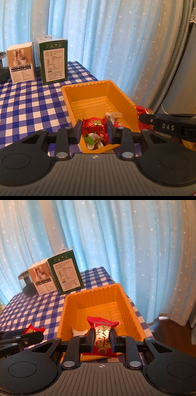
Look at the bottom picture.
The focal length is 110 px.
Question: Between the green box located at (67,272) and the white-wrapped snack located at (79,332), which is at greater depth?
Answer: green box

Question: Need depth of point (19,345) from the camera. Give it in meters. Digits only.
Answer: 0.100

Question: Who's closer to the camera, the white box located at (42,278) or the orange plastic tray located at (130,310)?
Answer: orange plastic tray

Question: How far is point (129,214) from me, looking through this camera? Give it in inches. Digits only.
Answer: 22.4

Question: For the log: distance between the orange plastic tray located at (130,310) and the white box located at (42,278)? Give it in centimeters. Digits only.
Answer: 52.3

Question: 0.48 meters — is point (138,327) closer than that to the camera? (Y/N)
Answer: Y

